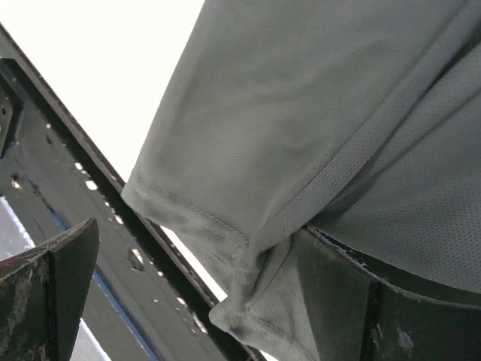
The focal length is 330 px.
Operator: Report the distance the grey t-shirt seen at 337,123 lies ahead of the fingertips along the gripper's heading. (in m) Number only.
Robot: 0.022
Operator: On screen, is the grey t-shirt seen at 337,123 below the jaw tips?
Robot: no
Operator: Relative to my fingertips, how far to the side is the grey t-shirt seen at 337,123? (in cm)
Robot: right 5.8
